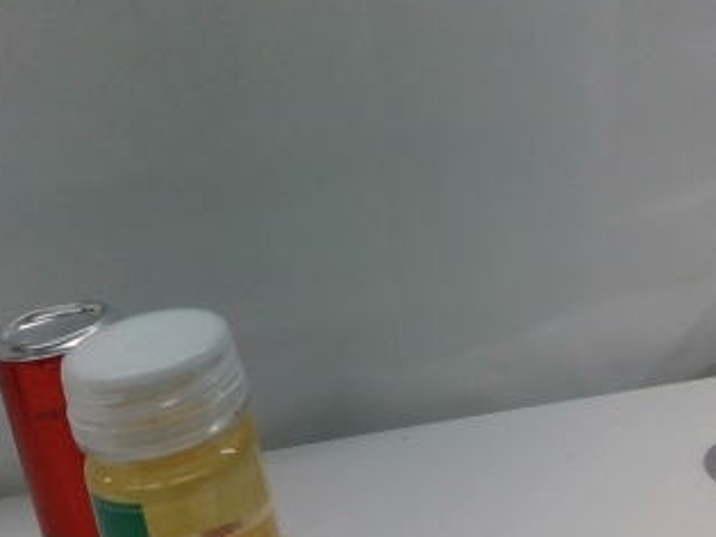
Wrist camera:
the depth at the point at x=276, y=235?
About 0.599 m.

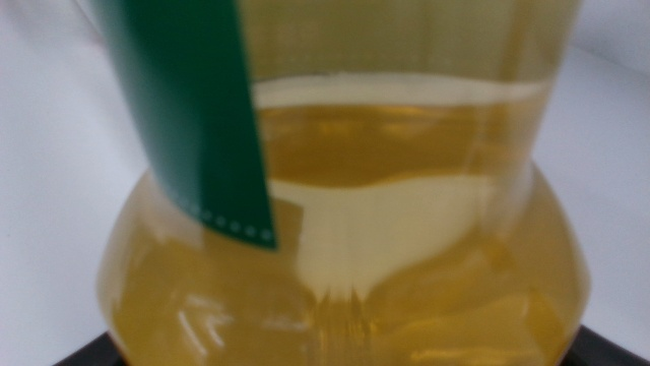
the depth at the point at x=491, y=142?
About 0.294 m.

